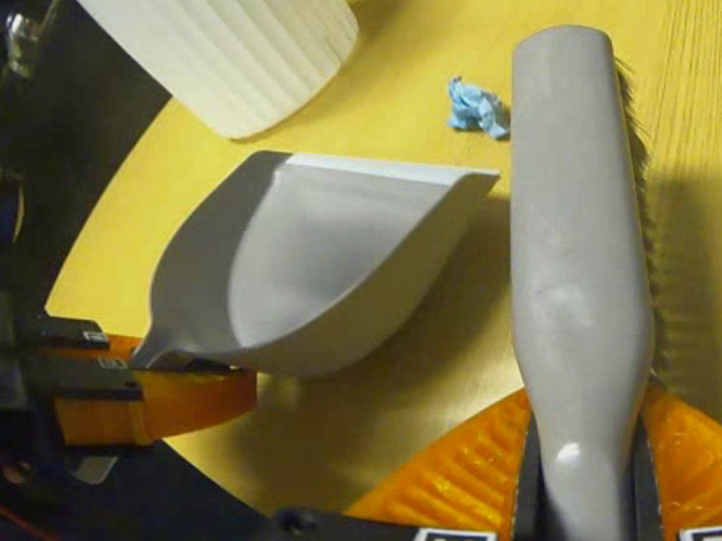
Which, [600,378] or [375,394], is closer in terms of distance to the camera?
[600,378]

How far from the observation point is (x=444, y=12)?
374 millimetres

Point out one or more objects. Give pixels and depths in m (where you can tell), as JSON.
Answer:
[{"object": "blue scrap", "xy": [474, 107], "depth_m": 0.268}, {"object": "dustpan", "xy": [307, 255]}, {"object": "grey broom handle", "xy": [577, 262]}]

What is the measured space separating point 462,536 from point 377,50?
15.90 inches

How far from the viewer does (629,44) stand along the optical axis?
252 millimetres

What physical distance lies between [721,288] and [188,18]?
376mm

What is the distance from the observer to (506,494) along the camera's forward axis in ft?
0.312

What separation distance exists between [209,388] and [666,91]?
278 mm

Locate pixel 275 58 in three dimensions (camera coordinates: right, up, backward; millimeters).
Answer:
(-77, 176, -379)

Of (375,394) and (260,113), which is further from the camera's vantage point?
(260,113)

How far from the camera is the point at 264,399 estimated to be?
0.284m

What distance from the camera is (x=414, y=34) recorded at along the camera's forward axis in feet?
1.242

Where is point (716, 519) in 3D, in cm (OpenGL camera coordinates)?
(5.7, -5.5, -7.1)

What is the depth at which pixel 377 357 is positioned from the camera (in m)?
0.250

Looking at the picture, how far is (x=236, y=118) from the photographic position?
418 mm

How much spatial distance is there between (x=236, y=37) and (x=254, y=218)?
165 mm

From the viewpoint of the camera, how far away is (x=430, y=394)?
8.86 inches

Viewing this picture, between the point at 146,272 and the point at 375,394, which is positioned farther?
the point at 146,272
